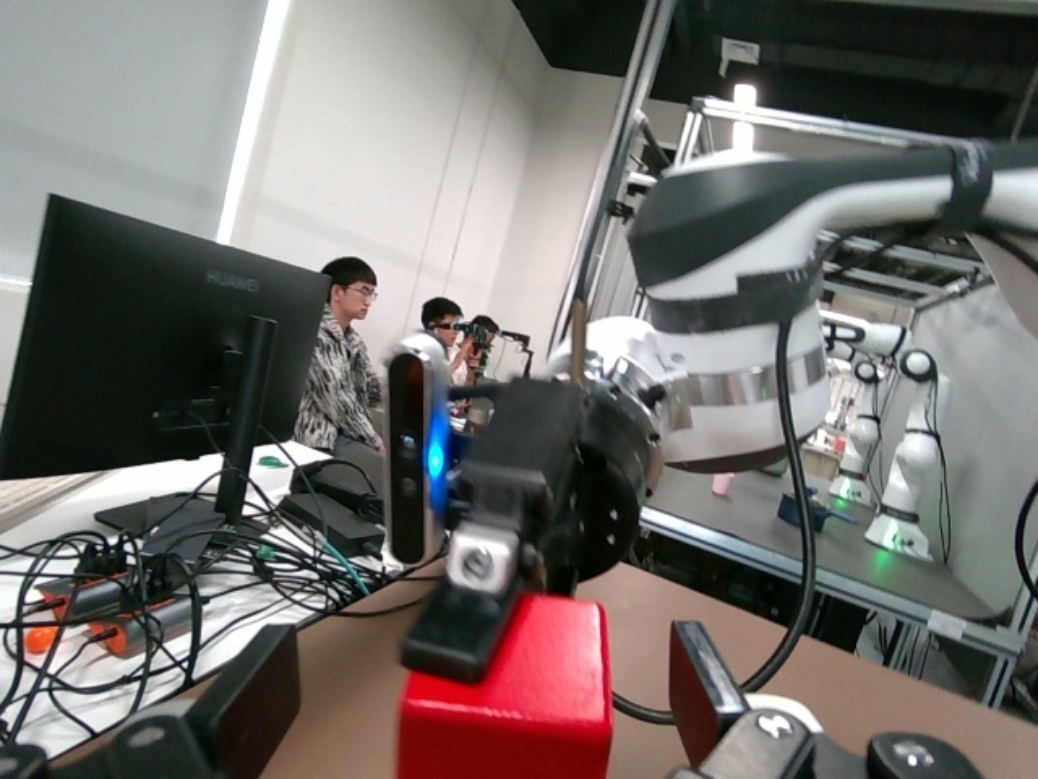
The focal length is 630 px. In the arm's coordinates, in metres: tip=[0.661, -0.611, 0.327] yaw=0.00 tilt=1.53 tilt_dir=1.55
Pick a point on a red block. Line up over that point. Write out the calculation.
Red block: at (536, 718)
Spot straight below the gripper: (477, 662)
Offset right in the image ≈ 0.017 m
Offset up in the image ≈ -0.010 m
Image right, in the arm's axes = (cos(yaw), sin(yaw)) = (cos(0.00), sin(0.00)) = (1.000, 0.000)
Image up, in the arm's axes = (-sin(yaw), cos(yaw)) = (0.000, 1.000)
Move = offset right · image right + offset up · image up = 0.017 · (1.000, 0.000) + (-0.010) · (0.000, 1.000) = (0.017, -0.010) m
New position = tip + move = (0.661, -0.611) + (0.017, -0.010) = (0.678, -0.621) m
Distance to move = √(0.017² + (-0.010)²) = 0.01972 m
Lined up already (within 0.02 m)? 0.01972 < 0.02, so yes
